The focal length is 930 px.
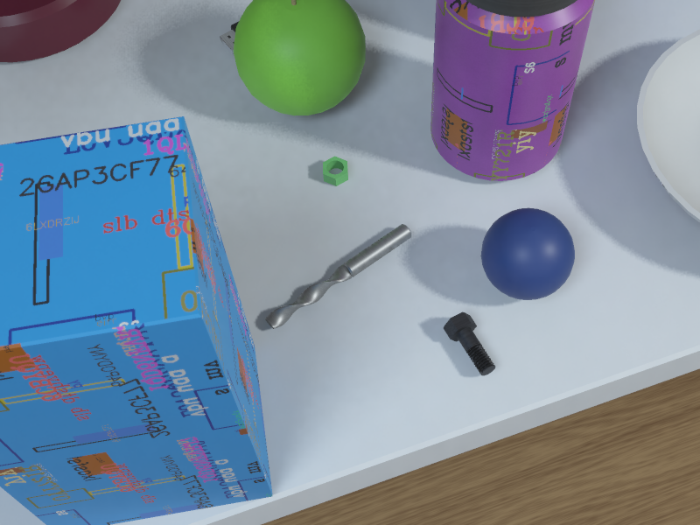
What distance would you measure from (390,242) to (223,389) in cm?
17.4

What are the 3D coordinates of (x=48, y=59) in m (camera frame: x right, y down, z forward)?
(-0.175, -0.118, 0.538)

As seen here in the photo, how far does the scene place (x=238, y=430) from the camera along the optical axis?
1.077 feet

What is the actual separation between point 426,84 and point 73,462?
0.946ft

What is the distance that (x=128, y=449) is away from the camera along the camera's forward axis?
327mm

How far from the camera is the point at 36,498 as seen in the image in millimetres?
354

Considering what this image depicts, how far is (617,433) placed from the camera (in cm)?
106.8

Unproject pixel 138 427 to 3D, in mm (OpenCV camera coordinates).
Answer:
(-71, 56, 312)

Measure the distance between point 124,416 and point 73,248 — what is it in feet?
0.212

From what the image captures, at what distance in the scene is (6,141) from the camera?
507 mm

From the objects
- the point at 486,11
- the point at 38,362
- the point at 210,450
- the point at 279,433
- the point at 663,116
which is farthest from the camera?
the point at 663,116

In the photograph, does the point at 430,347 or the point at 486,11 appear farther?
the point at 430,347

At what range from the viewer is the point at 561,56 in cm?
40.2

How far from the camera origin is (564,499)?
1.031m

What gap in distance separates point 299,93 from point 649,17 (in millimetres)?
216

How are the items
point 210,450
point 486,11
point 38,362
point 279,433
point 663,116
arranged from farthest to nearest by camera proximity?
point 663,116 → point 279,433 → point 486,11 → point 210,450 → point 38,362

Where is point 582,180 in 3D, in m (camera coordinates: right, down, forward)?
(0.120, -0.042, 0.476)

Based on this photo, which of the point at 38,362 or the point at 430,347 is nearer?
the point at 38,362

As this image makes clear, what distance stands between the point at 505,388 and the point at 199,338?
0.195 m

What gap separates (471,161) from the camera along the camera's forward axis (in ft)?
1.521

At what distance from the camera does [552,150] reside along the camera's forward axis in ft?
1.537

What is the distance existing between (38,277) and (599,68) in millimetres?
357
